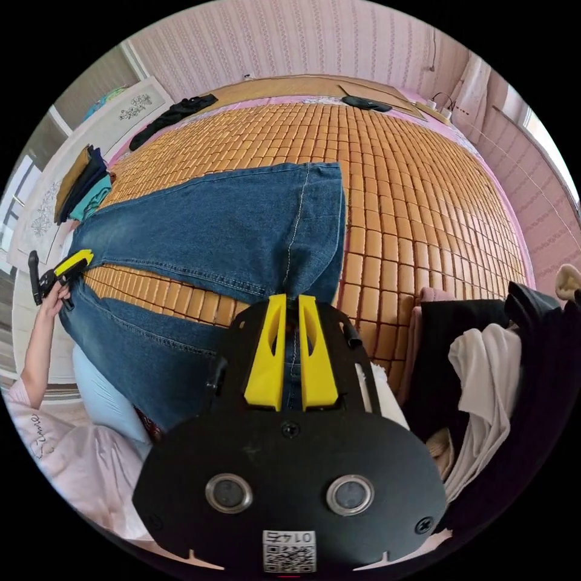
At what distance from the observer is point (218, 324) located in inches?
8.09

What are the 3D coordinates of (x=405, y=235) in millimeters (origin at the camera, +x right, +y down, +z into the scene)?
(164, -90, 206)

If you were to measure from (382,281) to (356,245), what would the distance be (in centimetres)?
5.8

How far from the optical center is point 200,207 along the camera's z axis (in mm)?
252

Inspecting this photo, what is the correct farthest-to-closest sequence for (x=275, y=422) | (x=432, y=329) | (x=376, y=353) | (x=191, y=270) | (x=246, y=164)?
1. (x=246, y=164)
2. (x=191, y=270)
3. (x=376, y=353)
4. (x=432, y=329)
5. (x=275, y=422)

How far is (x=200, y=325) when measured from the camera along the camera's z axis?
19.9 centimetres

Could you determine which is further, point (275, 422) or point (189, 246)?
point (189, 246)

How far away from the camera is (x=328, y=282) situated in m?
0.194

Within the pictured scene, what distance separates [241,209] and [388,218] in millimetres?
226

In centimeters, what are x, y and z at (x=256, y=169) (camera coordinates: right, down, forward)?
(-6.8, -24.0, 26.3)

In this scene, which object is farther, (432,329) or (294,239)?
(294,239)

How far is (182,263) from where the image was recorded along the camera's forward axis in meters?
0.226

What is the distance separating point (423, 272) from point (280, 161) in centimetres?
31.8

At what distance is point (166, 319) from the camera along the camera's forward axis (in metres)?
0.206

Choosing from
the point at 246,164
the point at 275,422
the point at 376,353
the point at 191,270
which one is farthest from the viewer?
the point at 246,164

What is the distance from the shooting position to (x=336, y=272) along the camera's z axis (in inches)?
7.71

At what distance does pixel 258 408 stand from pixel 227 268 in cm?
19.3

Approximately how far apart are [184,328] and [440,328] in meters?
0.293

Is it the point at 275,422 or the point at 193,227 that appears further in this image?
the point at 193,227

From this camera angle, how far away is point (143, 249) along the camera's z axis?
9.73 inches

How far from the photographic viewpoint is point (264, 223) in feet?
0.739

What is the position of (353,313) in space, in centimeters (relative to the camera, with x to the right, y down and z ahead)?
(7.1, 1.9, 19.1)

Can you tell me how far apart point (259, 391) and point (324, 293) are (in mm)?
147
